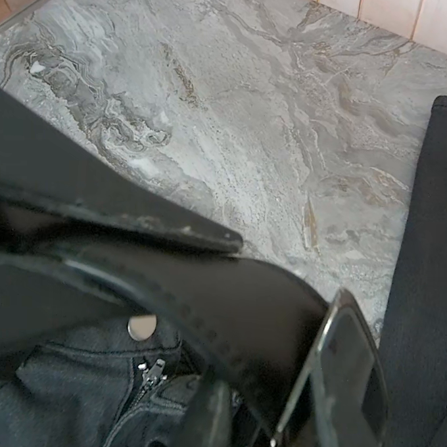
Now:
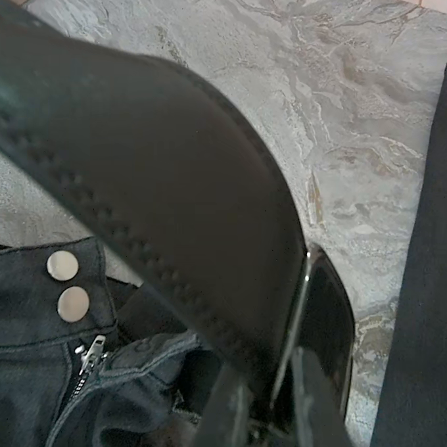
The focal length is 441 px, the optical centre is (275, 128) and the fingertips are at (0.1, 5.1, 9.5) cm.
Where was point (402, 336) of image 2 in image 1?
[385, 356]
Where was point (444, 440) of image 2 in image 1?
out of view
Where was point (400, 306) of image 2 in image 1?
[384, 328]
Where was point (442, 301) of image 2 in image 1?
[421, 325]
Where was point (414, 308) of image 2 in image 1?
[397, 331]
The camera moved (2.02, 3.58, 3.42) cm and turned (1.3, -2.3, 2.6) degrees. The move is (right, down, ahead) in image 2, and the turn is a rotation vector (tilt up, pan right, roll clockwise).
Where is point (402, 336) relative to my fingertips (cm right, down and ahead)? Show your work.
Same point in image 1: (385, 356)
Lens distortion: small, but non-square pixels can throw off triangulation
Estimated depth ≈ 31.0 cm
Right of the camera ≈ 9.0 cm
Down from the camera ≈ 13.7 cm
From the fingertips = (right, down, depth) - fingertips = (9.0, 13.7, 31.0) - (0.1, 5.1, 9.5) = (8.9, 8.6, 21.5) cm
Is that point where the fingertips would close? no
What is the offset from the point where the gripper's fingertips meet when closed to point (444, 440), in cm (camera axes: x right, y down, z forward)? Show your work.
Same point in image 1: out of view, so can't triangulate
Estimated depth ≈ 26.9 cm
Right of the camera ≈ 10.4 cm
Down from the camera ≈ 17.8 cm
From the fingertips = (right, down, depth) - fingertips = (10.4, 17.8, 26.9) - (0.1, 5.1, 9.5) = (10.3, 12.7, 17.4) cm
Is that point where the fingertips would close? no
